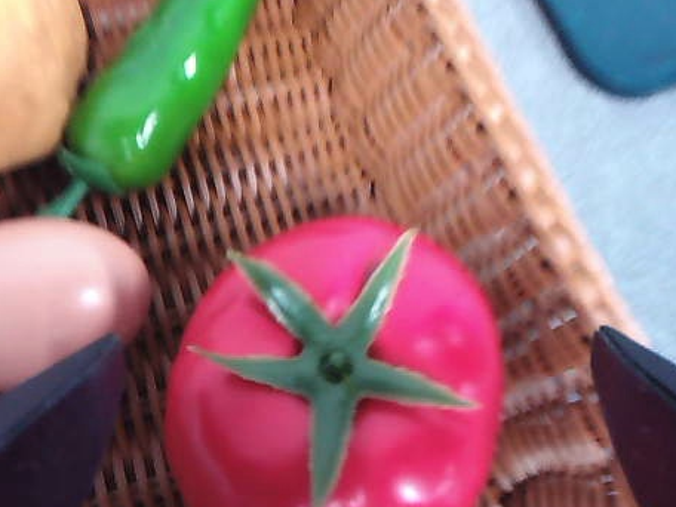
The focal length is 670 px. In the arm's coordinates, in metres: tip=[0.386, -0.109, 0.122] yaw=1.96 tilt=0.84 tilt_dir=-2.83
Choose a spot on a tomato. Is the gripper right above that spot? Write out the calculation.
Tomato: pixel (337, 389)
Spot straight below the gripper: (359, 367)
Offset right in the image ~ -0.005 m
Offset up in the image ~ -0.003 m
Image right, in the arm's axes = (cos(yaw), sin(yaw)) = (cos(1.96), sin(1.96)) = (-0.379, 0.925)
Image up, in the arm's axes = (-sin(yaw), cos(yaw)) = (-0.925, -0.379)
Move = offset right * image right + offset up * image up = -0.005 * (-0.379, 0.925) + (-0.003) * (-0.925, -0.379) = (0.005, -0.003) m
New position = tip + move = (0.386, -0.109) + (0.005, -0.003) = (0.391, -0.112) m
Distance to move = sqrt(0.005**2 + (-0.003)**2) = 0.006 m
Lined up (within 0.02 m)? 0.006 < 0.02, so yes
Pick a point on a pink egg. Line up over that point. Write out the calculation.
Pink egg: pixel (17, 297)
Spot straight below the gripper: (359, 367)
Offset right in the image ~ -0.082 m
Offset up in the image ~ 0.023 m
Image right, in the arm's axes = (cos(yaw), sin(yaw)) = (cos(1.96), sin(1.96)) = (-0.379, 0.925)
Image up, in the arm's axes = (-sin(yaw), cos(yaw)) = (-0.925, -0.379)
Move = offset right * image right + offset up * image up = -0.082 * (-0.379, 0.925) + 0.023 * (-0.925, -0.379) = (0.010, -0.085) m
New position = tip + move = (0.386, -0.109) + (0.010, -0.085) = (0.396, -0.194) m
Distance to move = sqrt(0.010**2 + (-0.085)**2) = 0.086 m
Lined up before moving (within 0.02 m)? 0.086 >= 0.02, so no
